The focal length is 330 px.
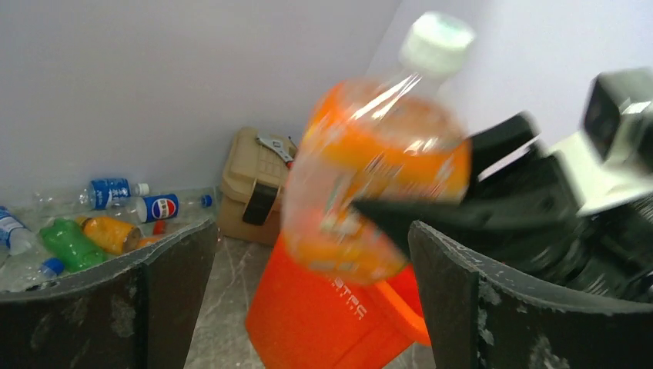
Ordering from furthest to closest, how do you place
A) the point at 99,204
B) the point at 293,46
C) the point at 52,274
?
the point at 293,46, the point at 99,204, the point at 52,274

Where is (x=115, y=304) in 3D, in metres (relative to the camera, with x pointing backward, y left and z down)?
(-0.078, 0.050, 0.028)

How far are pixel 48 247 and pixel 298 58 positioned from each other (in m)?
0.667

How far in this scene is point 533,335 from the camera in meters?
0.060

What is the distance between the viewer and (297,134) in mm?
1028

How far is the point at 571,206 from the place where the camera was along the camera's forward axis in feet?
0.571

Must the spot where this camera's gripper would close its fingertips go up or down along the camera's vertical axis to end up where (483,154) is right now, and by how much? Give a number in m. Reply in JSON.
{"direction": "up", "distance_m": 0.040}

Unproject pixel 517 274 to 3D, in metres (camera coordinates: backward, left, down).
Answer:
(-0.086, -0.050, 0.023)

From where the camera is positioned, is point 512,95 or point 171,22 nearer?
point 171,22

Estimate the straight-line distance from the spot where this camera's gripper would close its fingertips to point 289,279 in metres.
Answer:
0.420

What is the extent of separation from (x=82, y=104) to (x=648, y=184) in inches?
31.37

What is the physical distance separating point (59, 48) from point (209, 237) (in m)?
0.630

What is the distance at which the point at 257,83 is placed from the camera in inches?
32.50

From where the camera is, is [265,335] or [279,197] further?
[279,197]

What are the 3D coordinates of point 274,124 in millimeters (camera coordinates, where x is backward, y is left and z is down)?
(-946, 145, -178)

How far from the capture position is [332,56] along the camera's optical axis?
906 millimetres

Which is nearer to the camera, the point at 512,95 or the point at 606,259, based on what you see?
the point at 606,259

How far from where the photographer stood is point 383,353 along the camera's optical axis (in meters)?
0.420

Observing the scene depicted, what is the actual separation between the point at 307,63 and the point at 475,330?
873 mm

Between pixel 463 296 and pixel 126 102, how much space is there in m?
0.760

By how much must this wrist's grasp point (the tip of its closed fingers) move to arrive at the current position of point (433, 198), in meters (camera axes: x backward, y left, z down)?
(-0.048, -0.070, -0.010)

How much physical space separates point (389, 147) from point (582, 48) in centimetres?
69.2

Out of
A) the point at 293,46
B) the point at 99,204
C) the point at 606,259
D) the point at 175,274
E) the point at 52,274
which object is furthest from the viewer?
the point at 293,46

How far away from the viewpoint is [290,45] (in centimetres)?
81.1

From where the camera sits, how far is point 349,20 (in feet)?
2.825

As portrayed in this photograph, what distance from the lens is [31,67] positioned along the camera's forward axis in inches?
21.58

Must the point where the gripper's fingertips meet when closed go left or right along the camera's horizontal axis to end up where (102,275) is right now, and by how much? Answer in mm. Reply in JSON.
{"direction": "left", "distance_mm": 50}
